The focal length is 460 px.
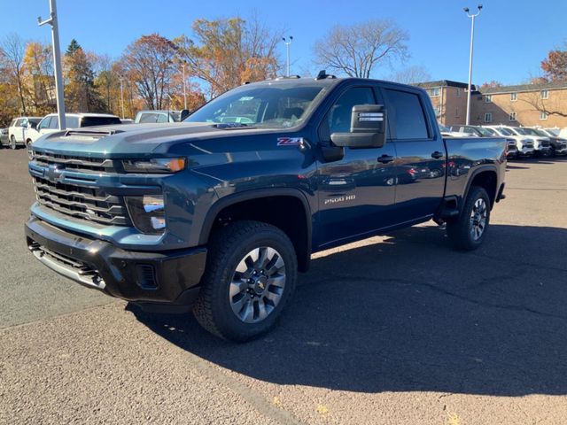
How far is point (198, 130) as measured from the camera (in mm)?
3570

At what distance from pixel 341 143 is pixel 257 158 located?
84 centimetres

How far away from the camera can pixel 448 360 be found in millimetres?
3287

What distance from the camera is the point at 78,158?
3.18 m

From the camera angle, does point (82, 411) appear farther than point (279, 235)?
No

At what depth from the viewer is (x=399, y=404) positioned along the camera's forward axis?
9.13 ft

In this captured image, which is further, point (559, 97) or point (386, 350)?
point (559, 97)

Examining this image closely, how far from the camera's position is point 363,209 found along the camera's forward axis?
4383 mm

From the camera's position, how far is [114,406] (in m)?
2.69

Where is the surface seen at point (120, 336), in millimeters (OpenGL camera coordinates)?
(-1264, -956, -3576)

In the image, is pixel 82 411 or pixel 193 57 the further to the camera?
pixel 193 57

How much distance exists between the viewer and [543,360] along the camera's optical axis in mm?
3326

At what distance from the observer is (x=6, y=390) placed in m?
2.82

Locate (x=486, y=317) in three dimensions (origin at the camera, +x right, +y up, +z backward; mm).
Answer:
(1789, -924, -4070)

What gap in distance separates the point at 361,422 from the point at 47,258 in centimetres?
254

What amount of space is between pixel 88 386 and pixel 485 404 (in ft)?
8.01

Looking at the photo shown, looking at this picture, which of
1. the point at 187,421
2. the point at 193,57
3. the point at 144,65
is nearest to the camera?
the point at 187,421

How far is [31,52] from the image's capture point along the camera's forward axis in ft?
172

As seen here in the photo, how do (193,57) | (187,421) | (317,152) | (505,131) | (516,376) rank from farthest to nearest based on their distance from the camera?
(193,57)
(505,131)
(317,152)
(516,376)
(187,421)

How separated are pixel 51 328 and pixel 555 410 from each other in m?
3.58

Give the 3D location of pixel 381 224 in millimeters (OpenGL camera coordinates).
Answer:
(1011, -124, -4777)

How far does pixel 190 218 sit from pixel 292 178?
3.16ft

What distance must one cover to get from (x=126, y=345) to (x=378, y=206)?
262cm
